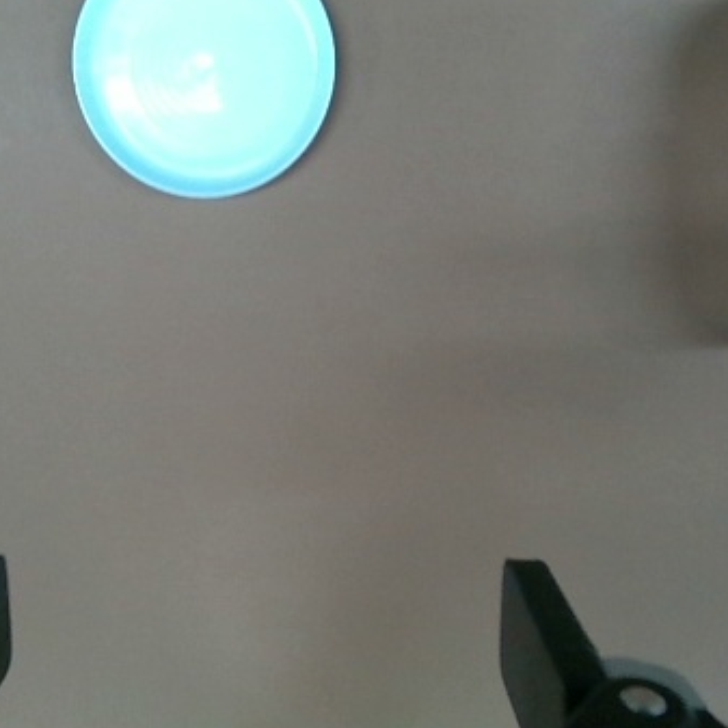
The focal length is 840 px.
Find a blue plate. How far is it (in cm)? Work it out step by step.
Location: (201, 59)
Edges: (72, 62), (333, 62)
Apparent span = 333 - 72 = 261 px
Real span ≈ 18.5 cm
Depth = focal length * real span / apparent span = 840 * 18.5 / 261 = 59.5 cm
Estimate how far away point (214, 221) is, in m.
0.624
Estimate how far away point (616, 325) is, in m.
0.630
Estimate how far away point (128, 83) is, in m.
0.600
